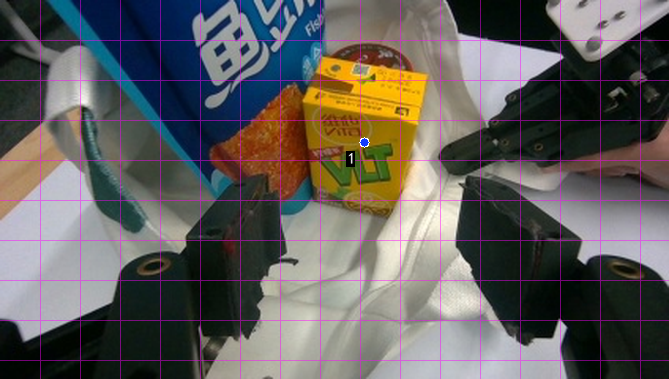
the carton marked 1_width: 0.06 metres
